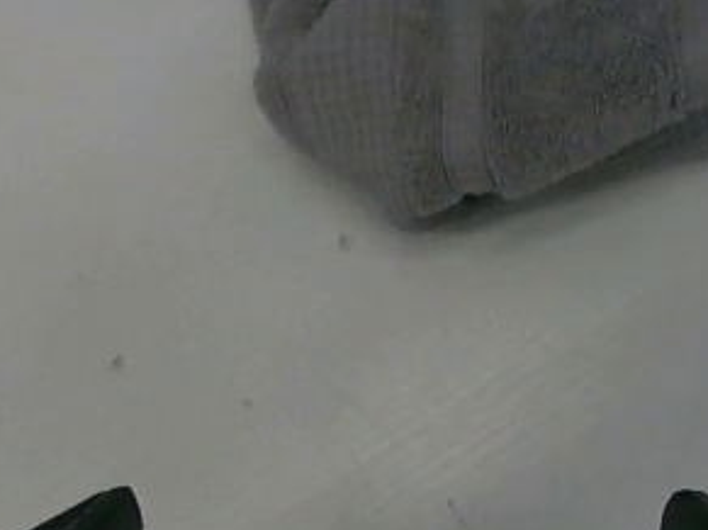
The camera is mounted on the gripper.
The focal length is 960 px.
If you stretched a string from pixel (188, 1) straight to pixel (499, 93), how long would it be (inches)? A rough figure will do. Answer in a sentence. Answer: From pixel (188, 1) to pixel (499, 93) it is 5 inches.
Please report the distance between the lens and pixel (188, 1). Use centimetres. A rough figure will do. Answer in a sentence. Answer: The distance between the lens and pixel (188, 1) is 31 centimetres.
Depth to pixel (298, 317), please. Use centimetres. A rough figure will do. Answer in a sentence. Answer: Pixel (298, 317) appears at a camera distance of 28 centimetres.
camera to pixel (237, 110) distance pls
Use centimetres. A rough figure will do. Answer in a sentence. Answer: Relative to the camera, pixel (237, 110) sits at a depth of 30 centimetres.
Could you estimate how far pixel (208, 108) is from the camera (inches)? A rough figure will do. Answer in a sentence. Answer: The z-distance from the camera to pixel (208, 108) is 12 inches.
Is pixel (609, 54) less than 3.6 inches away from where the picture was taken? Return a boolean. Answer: False
